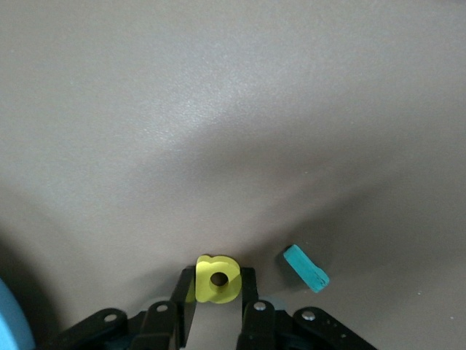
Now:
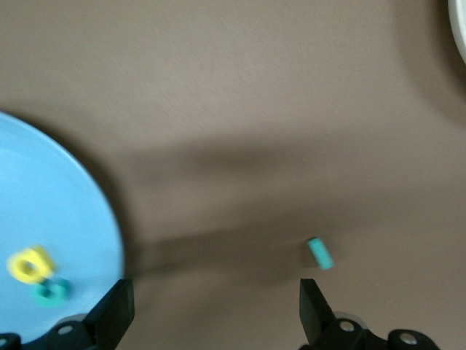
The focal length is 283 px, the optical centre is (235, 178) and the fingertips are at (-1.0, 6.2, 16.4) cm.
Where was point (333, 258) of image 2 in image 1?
[324, 273]
